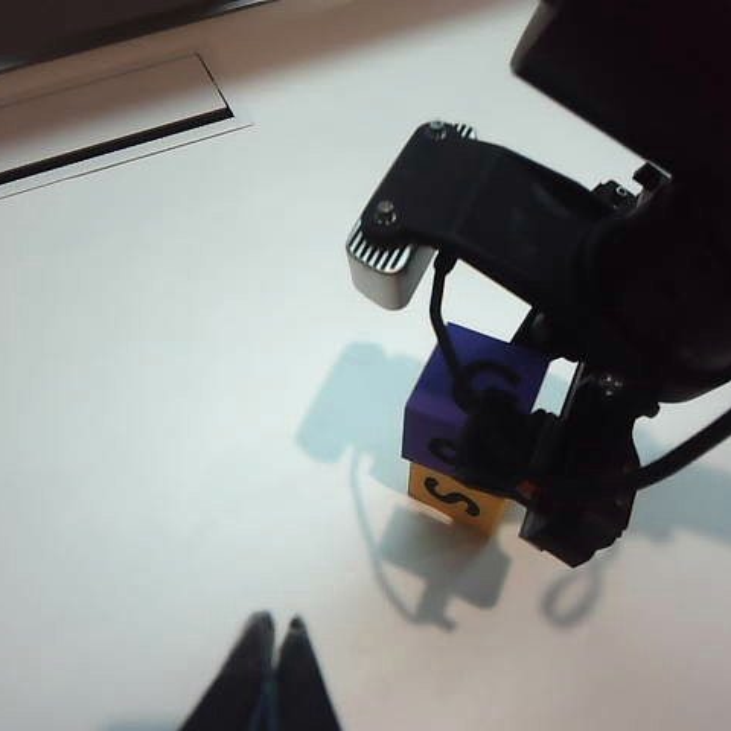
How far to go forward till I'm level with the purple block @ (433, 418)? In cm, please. 18.8 centimetres or so.
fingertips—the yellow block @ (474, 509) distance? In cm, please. Estimated at 27.3 centimetres.
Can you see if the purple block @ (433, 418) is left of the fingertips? No.
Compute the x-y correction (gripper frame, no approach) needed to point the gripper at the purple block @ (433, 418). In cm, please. It's 4.5 centimetres to the right and 8.6 centimetres down in the gripper's frame.
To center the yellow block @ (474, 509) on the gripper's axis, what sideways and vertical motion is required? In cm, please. In the gripper frame, pointing the fingers straight at the yellow block @ (474, 509) calls for a shift of 7.3 centimetres to the right and 15.6 centimetres down.
